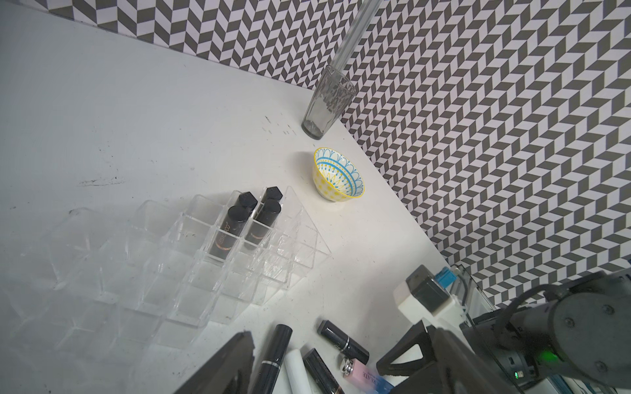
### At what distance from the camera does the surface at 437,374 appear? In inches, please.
Around 8.6 in.

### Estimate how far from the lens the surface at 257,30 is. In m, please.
Close to 0.518 m.

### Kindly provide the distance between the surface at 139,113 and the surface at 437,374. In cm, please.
Roughly 49.0 cm in a straight line.

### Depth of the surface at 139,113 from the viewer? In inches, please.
Estimated at 12.7 in.

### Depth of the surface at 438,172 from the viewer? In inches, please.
The surface at 438,172 sits about 25.9 in away.

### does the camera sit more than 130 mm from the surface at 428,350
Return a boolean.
true

